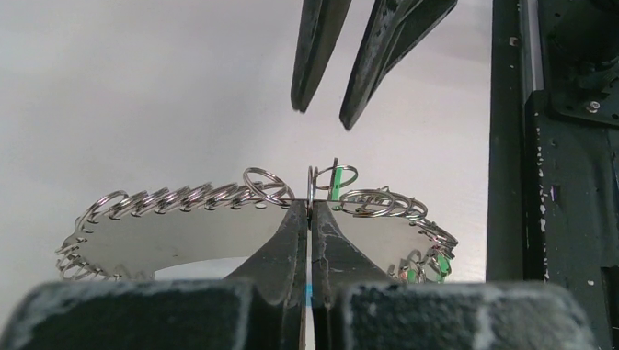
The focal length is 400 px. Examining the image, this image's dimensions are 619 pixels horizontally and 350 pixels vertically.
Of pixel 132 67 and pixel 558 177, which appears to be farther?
pixel 132 67

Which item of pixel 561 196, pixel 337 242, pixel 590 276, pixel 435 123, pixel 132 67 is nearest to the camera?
pixel 337 242

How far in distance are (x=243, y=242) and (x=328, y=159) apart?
0.182 meters

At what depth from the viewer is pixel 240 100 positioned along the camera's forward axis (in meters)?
0.369

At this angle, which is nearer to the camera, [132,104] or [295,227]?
[295,227]

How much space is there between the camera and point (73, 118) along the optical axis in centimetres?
35.6

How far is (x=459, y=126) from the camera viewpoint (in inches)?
14.01

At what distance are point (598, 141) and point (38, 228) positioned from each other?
1.531 feet

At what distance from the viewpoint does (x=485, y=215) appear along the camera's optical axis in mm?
308

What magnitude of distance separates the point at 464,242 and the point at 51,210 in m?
0.317

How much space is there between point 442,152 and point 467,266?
0.102 m

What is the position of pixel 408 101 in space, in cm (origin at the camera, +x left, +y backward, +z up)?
(-9.4, -37.0, 6.9)

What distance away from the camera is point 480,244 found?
0.296 m

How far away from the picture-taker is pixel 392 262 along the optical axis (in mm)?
175

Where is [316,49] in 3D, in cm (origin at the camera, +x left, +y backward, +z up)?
(-0.3, -13.7, 4.4)

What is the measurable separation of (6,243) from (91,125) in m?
0.115

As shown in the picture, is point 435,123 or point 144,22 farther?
point 144,22

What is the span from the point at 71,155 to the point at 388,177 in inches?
10.48

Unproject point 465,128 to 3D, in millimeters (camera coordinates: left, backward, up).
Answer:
(-141, -354, 42)

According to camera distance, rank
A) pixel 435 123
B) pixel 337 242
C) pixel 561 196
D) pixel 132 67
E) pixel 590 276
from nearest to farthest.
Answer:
pixel 337 242
pixel 590 276
pixel 561 196
pixel 435 123
pixel 132 67

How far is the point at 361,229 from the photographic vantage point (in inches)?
6.25

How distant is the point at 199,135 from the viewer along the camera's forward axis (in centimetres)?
34.7

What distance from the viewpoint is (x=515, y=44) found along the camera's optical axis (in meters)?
0.429
